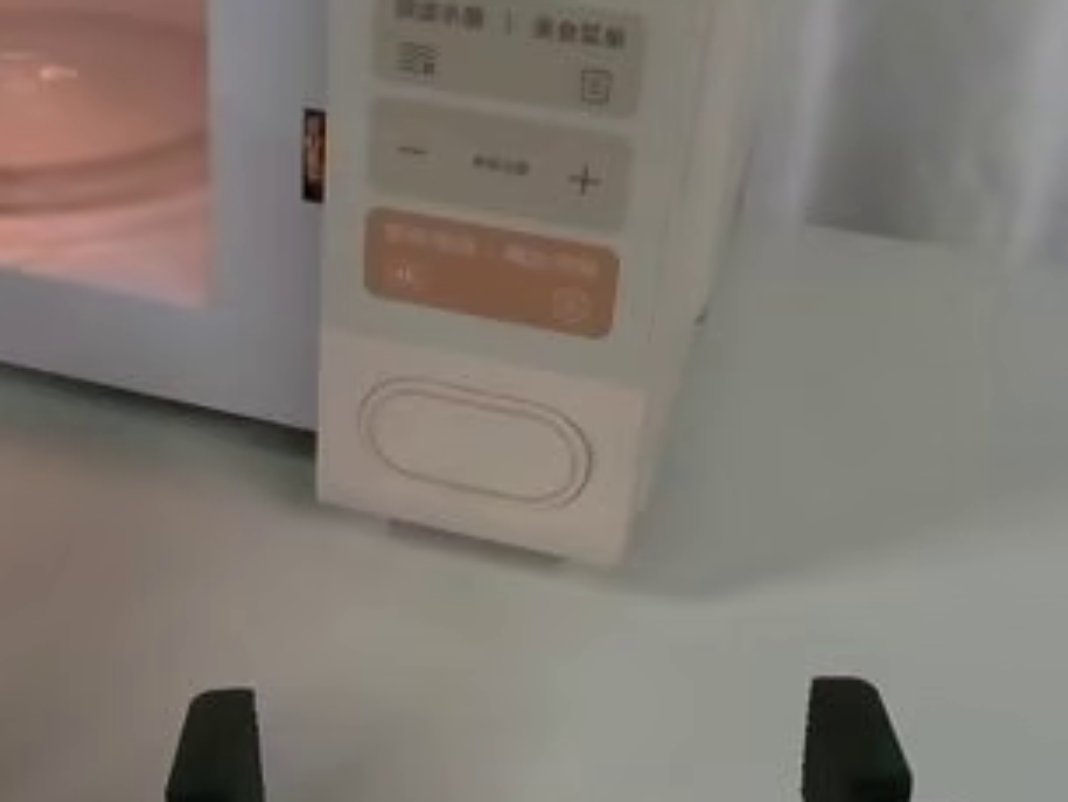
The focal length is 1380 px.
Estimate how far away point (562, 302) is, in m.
0.313
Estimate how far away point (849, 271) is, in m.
0.533
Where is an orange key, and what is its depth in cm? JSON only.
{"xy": [491, 281], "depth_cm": 31.5}
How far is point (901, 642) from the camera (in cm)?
34.7
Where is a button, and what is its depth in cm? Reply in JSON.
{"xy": [477, 446], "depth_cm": 33.6}
